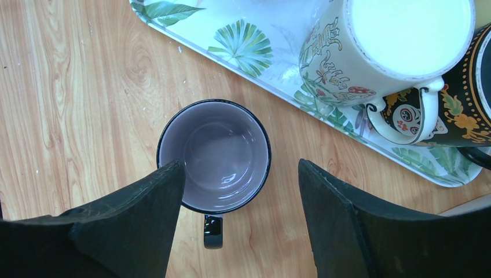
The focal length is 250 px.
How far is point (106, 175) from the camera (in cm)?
26.7
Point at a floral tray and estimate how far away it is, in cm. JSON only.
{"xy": [248, 33], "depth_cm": 28.5}
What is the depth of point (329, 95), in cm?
25.7
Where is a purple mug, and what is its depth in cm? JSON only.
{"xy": [213, 137], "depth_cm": 26.4}
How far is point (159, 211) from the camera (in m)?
0.108
